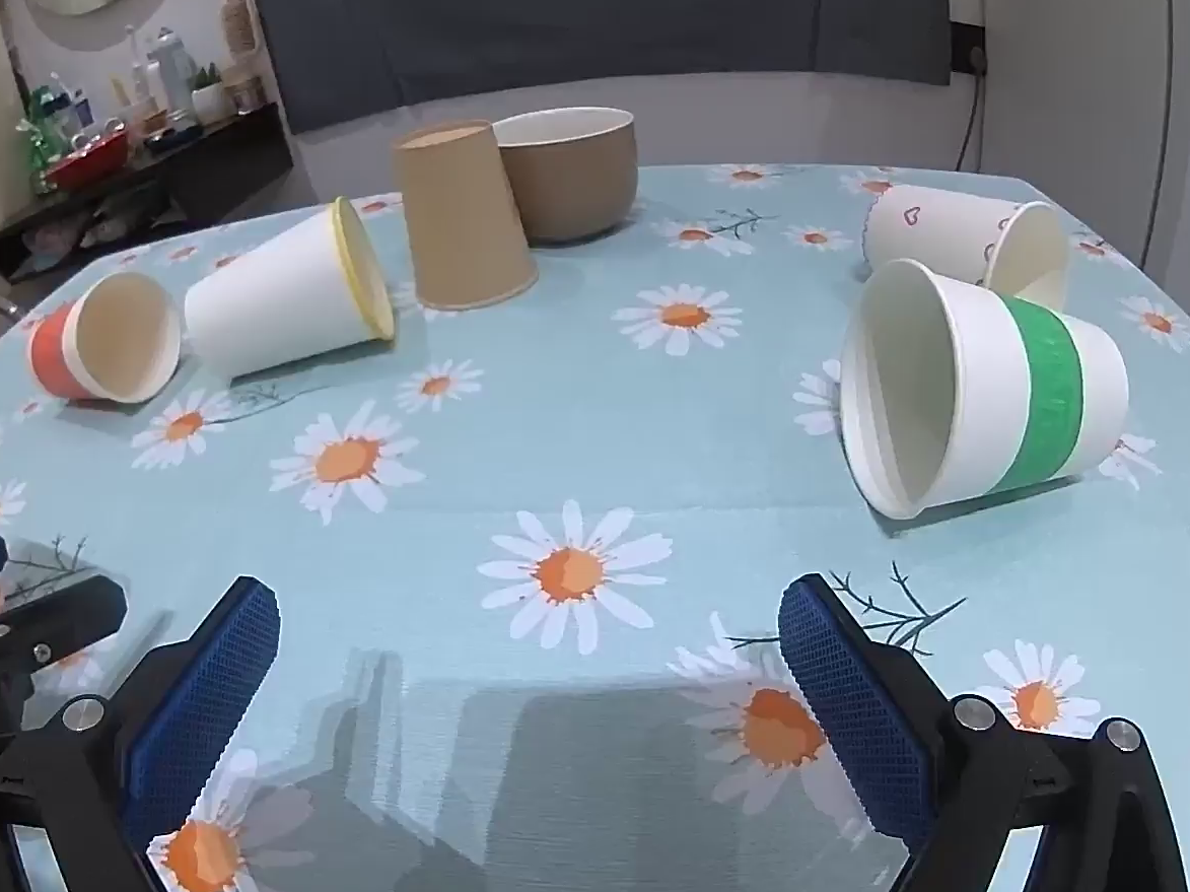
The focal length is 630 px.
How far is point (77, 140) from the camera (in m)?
0.954
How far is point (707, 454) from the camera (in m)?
0.206
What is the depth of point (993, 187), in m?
0.384
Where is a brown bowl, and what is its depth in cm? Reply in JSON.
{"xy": [570, 160], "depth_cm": 31.9}
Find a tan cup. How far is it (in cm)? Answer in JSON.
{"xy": [469, 247], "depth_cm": 30.4}
